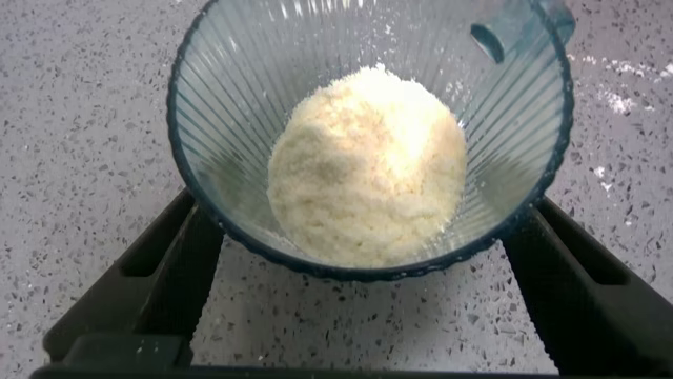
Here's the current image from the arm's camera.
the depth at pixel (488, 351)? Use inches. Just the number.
5.8
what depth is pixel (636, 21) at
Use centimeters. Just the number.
19.2
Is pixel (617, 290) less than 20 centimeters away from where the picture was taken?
Yes
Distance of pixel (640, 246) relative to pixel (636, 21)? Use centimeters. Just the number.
13.1
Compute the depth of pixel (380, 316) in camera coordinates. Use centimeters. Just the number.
15.5
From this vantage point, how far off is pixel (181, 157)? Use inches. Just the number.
3.1
